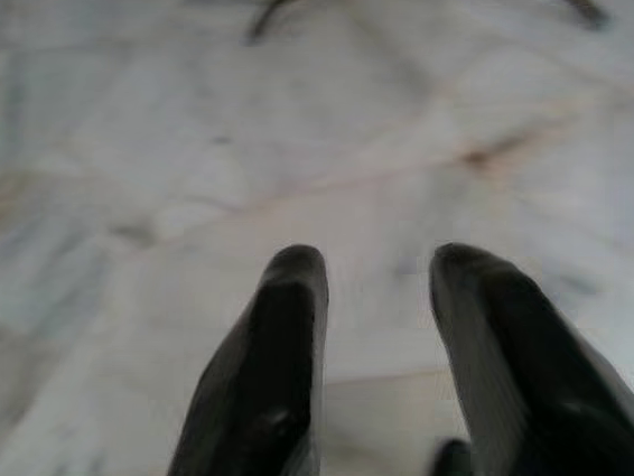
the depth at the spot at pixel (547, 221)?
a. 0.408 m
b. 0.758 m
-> b.
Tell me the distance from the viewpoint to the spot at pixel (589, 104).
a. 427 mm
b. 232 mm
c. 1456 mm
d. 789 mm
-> d.
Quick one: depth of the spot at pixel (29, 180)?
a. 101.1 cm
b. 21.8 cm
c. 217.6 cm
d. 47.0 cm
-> a.
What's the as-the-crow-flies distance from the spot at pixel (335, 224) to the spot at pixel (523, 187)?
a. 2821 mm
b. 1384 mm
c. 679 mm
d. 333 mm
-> d.
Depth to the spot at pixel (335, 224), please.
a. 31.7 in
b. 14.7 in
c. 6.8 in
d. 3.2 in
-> a.
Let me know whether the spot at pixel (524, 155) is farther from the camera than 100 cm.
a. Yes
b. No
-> b.
